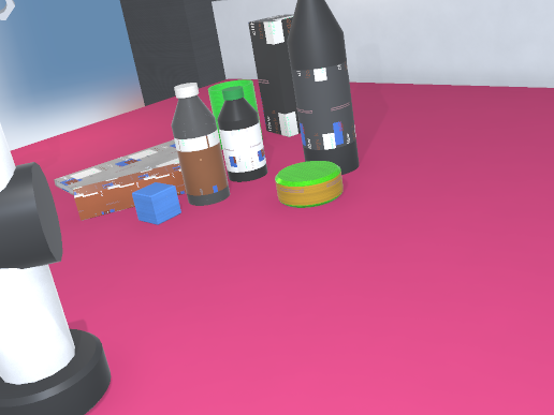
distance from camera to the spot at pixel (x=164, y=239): 789 millimetres
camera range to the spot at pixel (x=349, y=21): 1403 millimetres
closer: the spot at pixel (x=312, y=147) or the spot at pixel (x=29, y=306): the spot at pixel (x=29, y=306)
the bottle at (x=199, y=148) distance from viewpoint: 847 millimetres
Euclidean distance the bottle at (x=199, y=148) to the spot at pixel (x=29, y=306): 413 millimetres
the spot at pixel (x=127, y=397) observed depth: 508 millimetres
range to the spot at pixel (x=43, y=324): 479 millimetres
